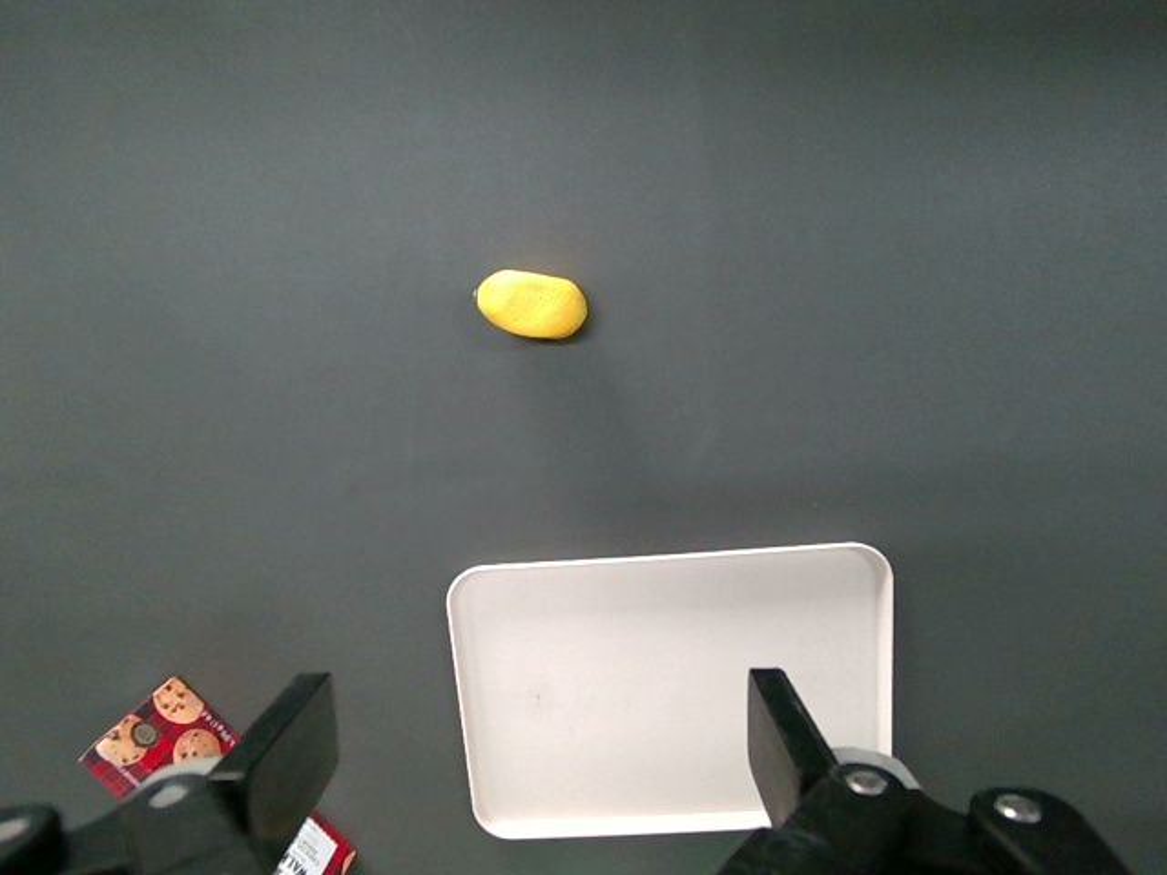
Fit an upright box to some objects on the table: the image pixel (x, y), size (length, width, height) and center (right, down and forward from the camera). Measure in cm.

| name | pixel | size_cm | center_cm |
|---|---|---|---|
| yellow lemon | [520, 303] | [8.5, 4.8, 2.5] | [-4.1, -10.5, 56.2] |

